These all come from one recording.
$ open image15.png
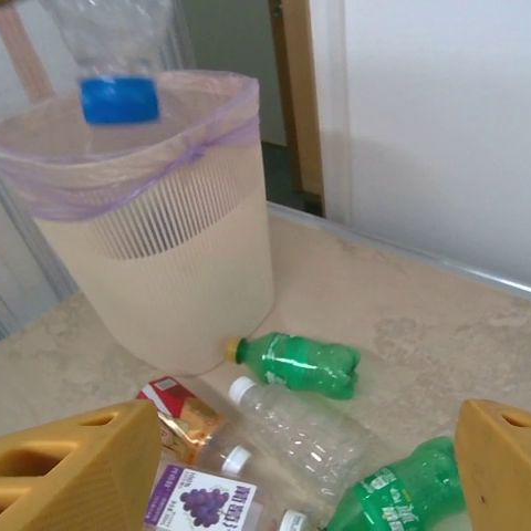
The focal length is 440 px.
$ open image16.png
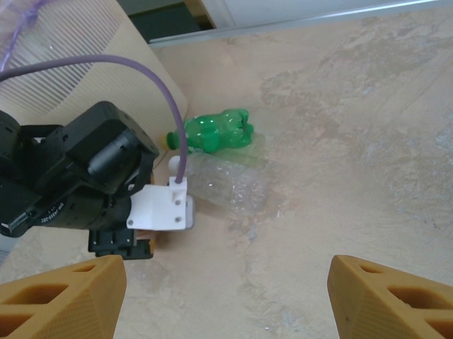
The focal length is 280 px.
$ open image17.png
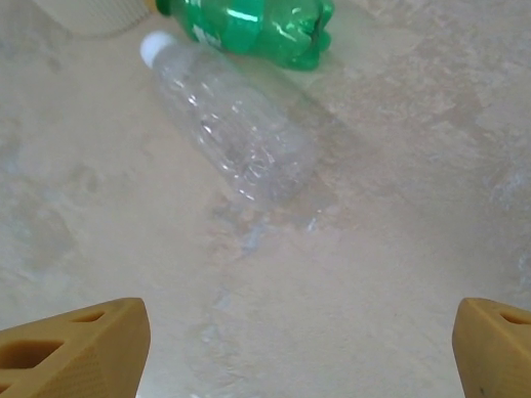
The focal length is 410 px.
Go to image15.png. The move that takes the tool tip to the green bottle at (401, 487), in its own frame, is 8 cm right, 26 cm down and 17 cm forward.
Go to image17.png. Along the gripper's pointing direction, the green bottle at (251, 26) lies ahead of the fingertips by 25 cm.
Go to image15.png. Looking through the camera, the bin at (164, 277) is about 44 cm away.
